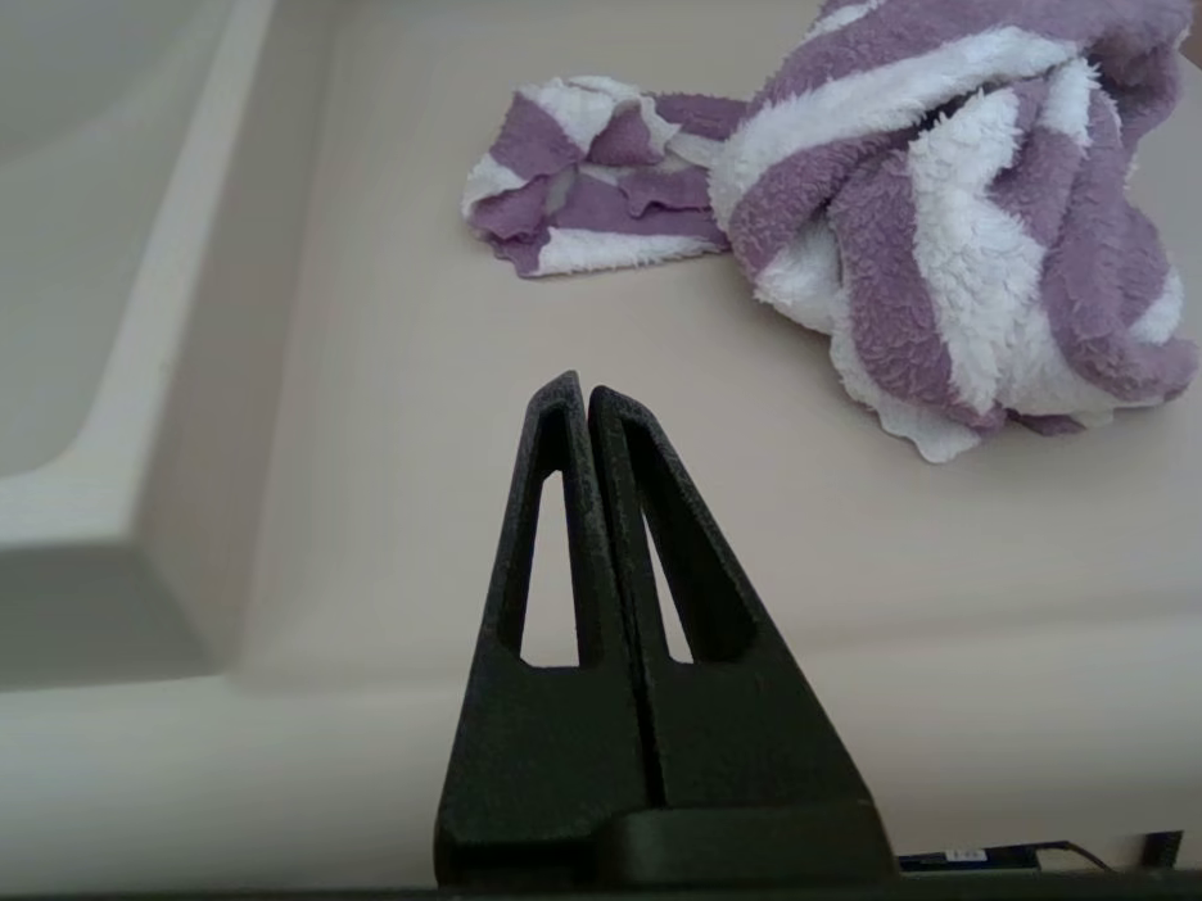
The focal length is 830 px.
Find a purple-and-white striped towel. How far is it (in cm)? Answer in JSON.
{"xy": [908, 186], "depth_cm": 20.0}
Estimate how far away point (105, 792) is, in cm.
17.6
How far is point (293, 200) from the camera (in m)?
0.29
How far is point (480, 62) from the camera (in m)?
0.37
